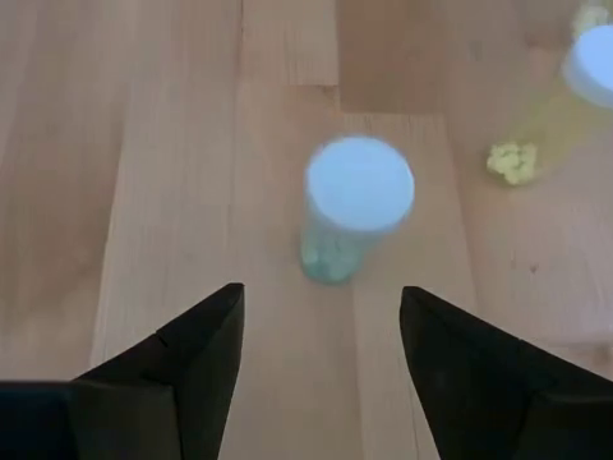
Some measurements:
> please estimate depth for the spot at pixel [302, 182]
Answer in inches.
~6.7 in
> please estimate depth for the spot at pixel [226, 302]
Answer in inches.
~3.6 in
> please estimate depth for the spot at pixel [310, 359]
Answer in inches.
~5.7 in
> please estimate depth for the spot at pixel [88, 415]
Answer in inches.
~1.5 in
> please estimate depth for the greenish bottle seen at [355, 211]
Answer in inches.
~3.9 in
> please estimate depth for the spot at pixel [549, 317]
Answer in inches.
~6.2 in
